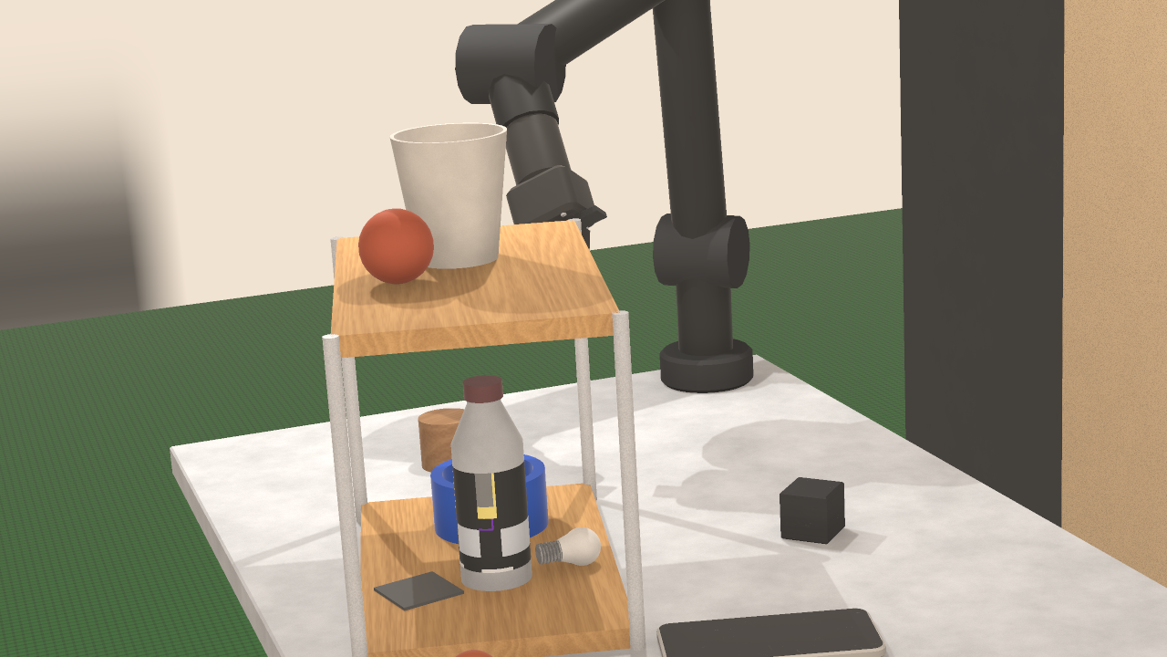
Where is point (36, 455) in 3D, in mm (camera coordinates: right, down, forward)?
(-1293, 300, 4736)

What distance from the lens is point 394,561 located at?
1.608 m

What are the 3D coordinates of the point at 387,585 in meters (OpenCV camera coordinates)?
(-0.152, 0.199, 1.554)

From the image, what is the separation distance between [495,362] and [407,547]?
365.2 cm

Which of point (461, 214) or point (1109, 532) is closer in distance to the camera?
point (461, 214)

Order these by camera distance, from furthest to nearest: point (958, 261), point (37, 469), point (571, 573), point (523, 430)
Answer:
1. point (37, 469)
2. point (958, 261)
3. point (523, 430)
4. point (571, 573)

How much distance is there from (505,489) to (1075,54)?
132.8cm

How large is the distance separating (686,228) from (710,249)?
0.110 feet

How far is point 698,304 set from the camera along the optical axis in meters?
2.052

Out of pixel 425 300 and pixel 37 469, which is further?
pixel 37 469

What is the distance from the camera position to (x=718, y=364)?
6.718 feet

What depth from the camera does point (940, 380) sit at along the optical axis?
10.865 feet

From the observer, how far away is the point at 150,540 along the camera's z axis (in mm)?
4138

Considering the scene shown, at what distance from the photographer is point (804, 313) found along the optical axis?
5.596 m

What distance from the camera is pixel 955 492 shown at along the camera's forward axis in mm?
1735

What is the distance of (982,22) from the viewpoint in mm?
3029

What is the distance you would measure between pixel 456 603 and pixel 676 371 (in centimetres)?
60.0
